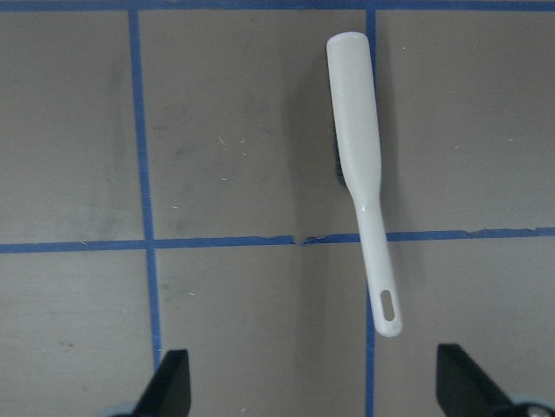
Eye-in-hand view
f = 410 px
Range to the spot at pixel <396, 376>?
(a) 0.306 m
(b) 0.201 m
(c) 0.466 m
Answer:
c
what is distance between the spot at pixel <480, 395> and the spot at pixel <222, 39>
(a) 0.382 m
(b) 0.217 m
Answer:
a
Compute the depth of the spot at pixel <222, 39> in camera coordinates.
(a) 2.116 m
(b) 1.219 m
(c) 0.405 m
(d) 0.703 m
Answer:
c
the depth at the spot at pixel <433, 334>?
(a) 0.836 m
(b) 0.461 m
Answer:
b
